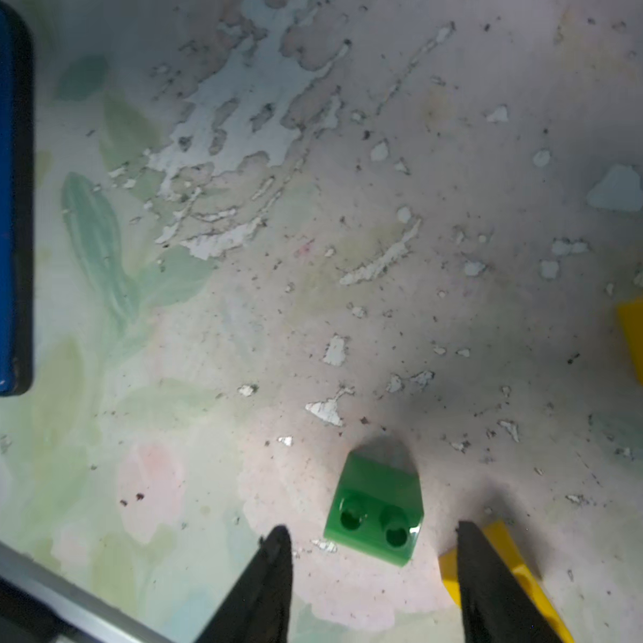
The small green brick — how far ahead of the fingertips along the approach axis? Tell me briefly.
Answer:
Close to 2.3 centimeters.
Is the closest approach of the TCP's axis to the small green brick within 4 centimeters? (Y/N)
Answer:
Y
